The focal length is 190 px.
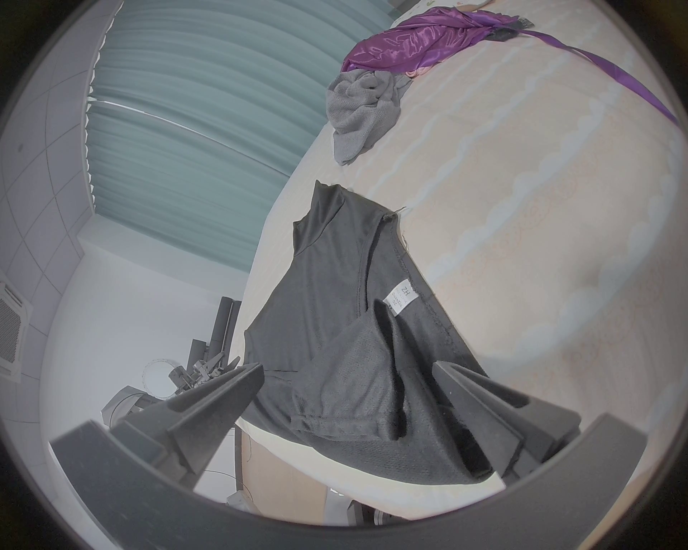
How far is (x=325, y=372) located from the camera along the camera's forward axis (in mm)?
167

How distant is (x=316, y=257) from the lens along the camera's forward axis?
0.974ft

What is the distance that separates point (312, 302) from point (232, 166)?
5.967 feet

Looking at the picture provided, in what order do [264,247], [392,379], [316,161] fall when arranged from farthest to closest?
[264,247] > [316,161] > [392,379]

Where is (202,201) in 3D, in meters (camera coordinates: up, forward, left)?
(0.792, 1.621, 1.526)

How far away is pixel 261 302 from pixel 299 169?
849 mm

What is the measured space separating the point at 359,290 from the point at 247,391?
0.445ft

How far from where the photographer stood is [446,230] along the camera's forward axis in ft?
0.44

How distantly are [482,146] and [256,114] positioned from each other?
5.512ft

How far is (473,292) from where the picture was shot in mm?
104

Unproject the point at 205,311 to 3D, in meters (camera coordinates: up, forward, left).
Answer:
(-0.469, 2.005, 1.754)

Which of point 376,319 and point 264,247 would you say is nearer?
point 376,319

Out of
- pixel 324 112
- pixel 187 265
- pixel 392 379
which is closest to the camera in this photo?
pixel 392 379

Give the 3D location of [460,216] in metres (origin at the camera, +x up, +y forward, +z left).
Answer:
(0.045, 0.125, -0.090)

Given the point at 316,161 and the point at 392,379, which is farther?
the point at 316,161

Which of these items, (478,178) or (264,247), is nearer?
(478,178)

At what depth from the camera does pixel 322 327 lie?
0.22 meters

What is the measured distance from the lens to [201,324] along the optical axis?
1.91 metres

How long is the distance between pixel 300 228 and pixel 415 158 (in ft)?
0.91

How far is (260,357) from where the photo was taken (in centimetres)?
38.9

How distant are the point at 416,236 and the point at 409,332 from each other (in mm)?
83

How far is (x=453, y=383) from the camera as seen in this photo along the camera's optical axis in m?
0.07

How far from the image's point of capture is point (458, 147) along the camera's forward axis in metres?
0.14
